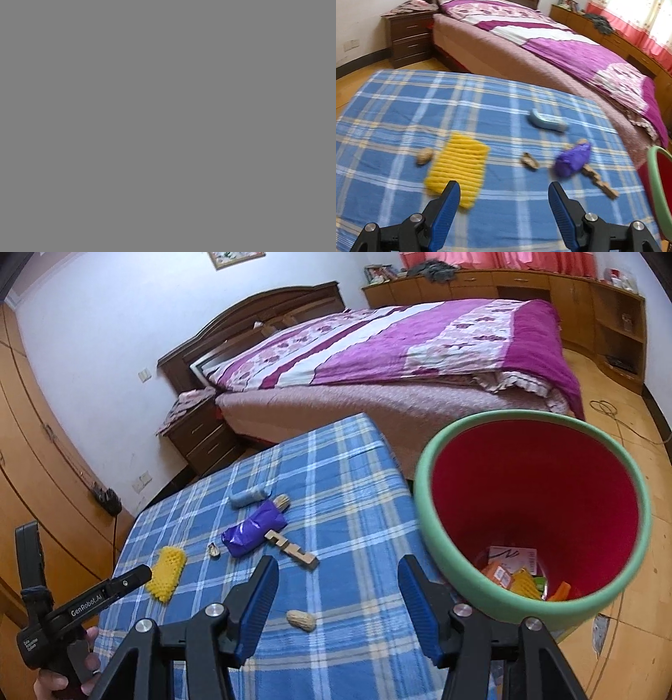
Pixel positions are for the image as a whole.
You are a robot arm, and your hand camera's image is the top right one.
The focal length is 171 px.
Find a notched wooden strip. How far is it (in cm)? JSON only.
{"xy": [600, 183], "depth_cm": 22.8}
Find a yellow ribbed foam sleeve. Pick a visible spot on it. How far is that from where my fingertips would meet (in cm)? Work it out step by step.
Where the fingertips would meet: at (506, 184), depth: about 13.1 cm
Yellow ribbed foam sleeve: at (458, 164), depth: about 18.1 cm
Forward = object depth - fingertip depth = 18.1 - 13.1 = 5.0 cm
Right of the fingertips: about -5.2 cm
Down from the fingertips: about -0.8 cm
Straight-line distance = sqrt(forward^2 + right^2 + down^2) = sqrt(5.0^2 + (-5.2)^2 + (-0.8)^2) = 7.3 cm
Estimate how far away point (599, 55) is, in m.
1.13
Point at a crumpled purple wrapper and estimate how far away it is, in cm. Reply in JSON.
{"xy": [572, 159], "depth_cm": 21.3}
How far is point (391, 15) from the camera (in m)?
0.90
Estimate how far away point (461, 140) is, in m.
0.20
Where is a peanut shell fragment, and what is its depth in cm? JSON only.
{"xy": [529, 161], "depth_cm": 22.3}
